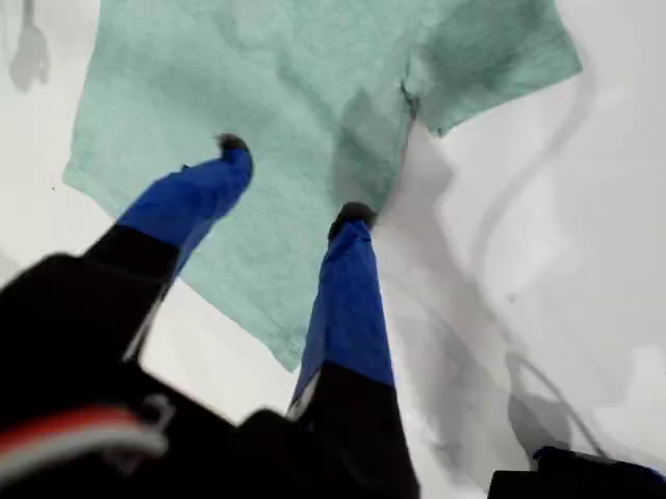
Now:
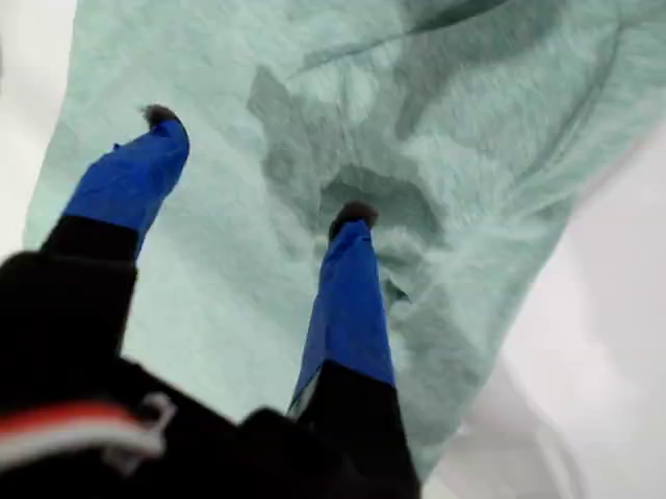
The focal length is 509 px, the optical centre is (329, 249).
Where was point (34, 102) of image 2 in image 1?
[92, 15]
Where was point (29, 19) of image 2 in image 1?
out of view
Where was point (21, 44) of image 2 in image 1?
out of view
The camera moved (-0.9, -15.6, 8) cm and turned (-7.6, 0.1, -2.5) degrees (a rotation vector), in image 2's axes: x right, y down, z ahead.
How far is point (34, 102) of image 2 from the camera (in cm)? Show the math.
In image 1: (92, 15)
Lens distortion: small
With the camera's turn undone = (92, 15) rotated by (7.6, -0.1, 2.5) degrees = (86, -84)
Shift in y = -84 - 102 = -186 px
Pixels from centre = -84 - 249 = -333 px
Depth = (focal length * move down - pixels from centre * move ahead) / shift = (509 * (-15.6) - (-333) * 8) / (-186) = (-7940.4 - (-2664)) / (-186) = -5276.4 / (-186) = 28.4 cm
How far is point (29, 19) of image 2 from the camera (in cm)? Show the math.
In image 1: out of view, so can't triangulate
Depth by eye ~ 27.3 cm
